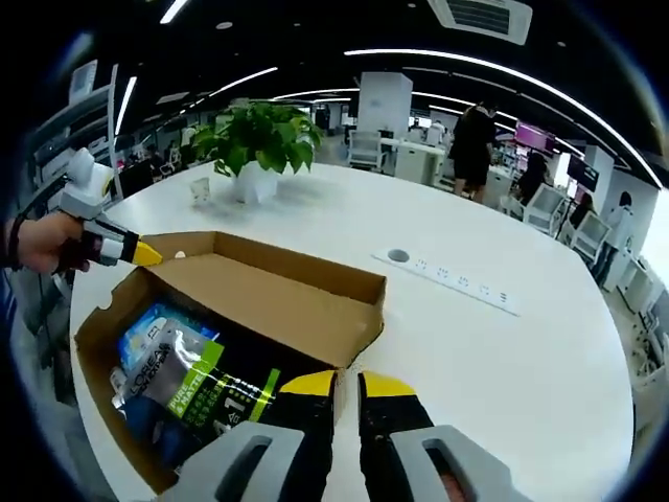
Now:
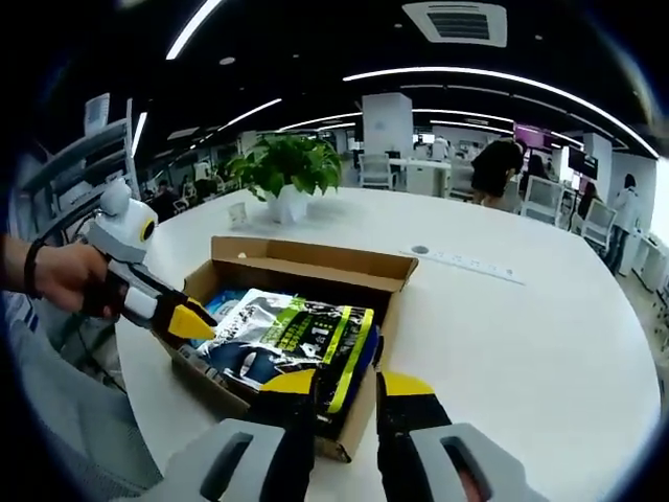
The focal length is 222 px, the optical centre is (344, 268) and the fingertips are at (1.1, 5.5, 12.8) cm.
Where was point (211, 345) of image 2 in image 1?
[127, 394]
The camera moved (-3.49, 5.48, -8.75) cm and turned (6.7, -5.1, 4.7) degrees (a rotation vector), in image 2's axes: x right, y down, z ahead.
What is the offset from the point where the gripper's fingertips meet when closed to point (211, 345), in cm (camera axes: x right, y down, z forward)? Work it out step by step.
Same point in image 1: (127, 394)
Lens distortion: too large to triangulate
Estimated depth ≈ 18.6 cm
Right of the camera ≈ -13.5 cm
Down from the camera ≈ 7.8 cm
From the fingertips = (right, down, depth) - fingertips = (-13.5, 7.8, 18.6) - (1.1, 5.5, 12.8) = (-14.6, 2.3, 5.8) cm
Would the fingertips close on that exact spot? no
